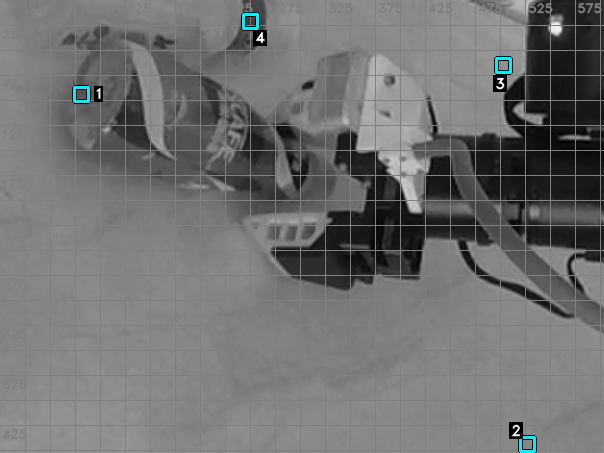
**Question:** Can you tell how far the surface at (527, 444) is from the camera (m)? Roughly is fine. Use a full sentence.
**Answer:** The surface at (527, 444) lies at roughly 0.60m from the camera.

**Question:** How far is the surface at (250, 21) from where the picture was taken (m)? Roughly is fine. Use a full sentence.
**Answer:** The estimated depth of the surface at (250, 21) from the camera is 0.49m.

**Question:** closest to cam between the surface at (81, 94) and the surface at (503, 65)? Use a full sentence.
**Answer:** When the surface at (81, 94) and the surface at (503, 65) are compared by distance to the camera, the closer is the surface at (81, 94).

